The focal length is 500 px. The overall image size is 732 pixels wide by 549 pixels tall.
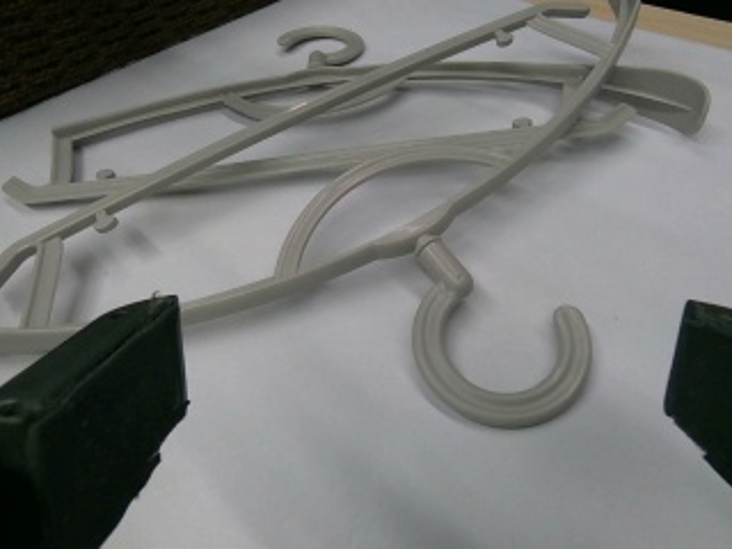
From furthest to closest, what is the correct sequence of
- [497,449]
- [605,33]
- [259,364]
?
[605,33]
[259,364]
[497,449]

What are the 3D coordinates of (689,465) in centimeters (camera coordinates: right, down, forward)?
(10.4, 6.1, 15.6)

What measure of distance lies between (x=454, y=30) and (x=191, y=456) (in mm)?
346

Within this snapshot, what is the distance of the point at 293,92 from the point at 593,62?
0.656ft

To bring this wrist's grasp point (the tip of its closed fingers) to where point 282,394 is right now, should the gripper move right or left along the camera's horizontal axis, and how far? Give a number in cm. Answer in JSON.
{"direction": "left", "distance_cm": 4.2}

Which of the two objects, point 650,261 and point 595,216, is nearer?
point 650,261

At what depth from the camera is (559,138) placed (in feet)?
0.84

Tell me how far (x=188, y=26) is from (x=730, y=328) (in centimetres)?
43.3

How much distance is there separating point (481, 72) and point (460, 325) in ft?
0.61

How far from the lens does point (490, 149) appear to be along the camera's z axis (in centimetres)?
24.9

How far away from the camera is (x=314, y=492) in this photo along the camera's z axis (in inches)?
6.38

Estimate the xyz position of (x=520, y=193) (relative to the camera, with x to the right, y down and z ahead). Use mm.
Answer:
(78, -41, 249)

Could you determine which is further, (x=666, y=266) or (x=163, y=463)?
(x=666, y=266)

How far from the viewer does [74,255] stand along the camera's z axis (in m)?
0.25

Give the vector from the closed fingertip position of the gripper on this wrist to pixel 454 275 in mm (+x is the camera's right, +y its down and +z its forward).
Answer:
(25, -6, 88)

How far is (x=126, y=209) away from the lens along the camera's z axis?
269 mm

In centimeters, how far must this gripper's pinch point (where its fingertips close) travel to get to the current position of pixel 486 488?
8.2

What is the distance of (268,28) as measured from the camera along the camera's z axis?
407 mm

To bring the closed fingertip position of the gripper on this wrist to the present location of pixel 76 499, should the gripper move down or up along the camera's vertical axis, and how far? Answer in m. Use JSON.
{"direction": "down", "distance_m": 0.021}

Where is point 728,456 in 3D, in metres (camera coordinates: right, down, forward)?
(0.057, 0.028, 0.076)

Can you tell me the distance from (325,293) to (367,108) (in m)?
0.15

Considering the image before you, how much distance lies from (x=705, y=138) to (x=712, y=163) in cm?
2.2

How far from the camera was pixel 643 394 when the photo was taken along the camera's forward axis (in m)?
0.17

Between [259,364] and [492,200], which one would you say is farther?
[492,200]

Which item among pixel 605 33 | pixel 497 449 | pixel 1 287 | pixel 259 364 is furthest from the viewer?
pixel 605 33

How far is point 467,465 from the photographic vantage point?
16.3 centimetres

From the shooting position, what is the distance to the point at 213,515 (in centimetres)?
16.1
